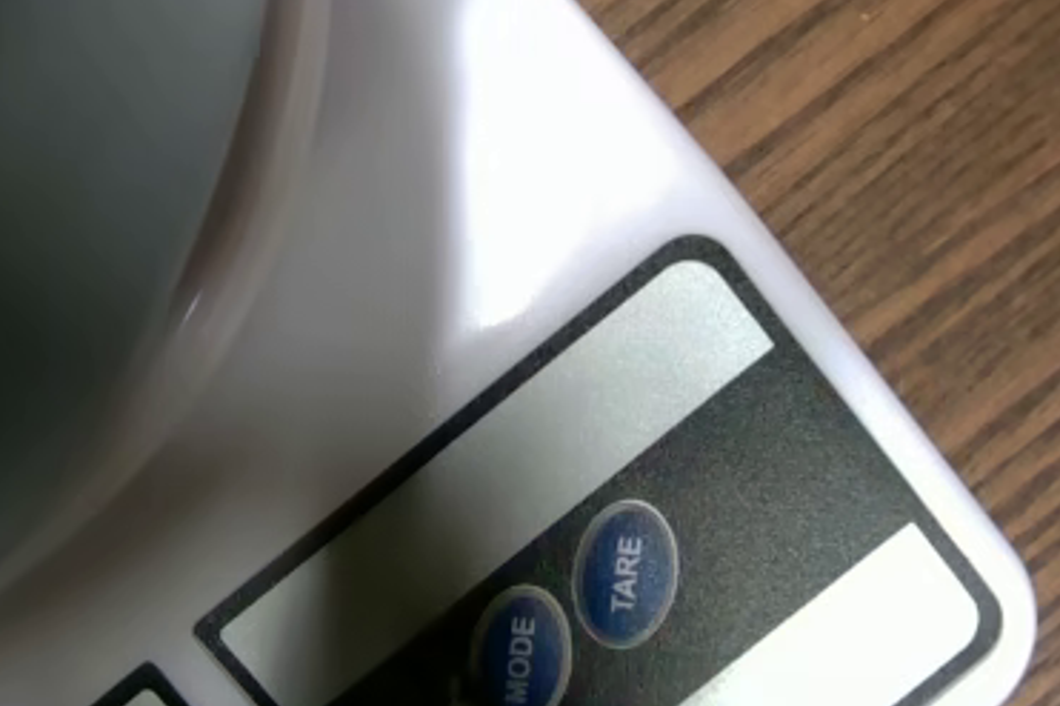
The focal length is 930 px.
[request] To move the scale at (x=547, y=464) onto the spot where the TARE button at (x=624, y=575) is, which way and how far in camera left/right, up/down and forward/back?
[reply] right by 0.008 meters, down by 0.012 meters, forward by 0.001 meters
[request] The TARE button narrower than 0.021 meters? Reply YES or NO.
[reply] YES
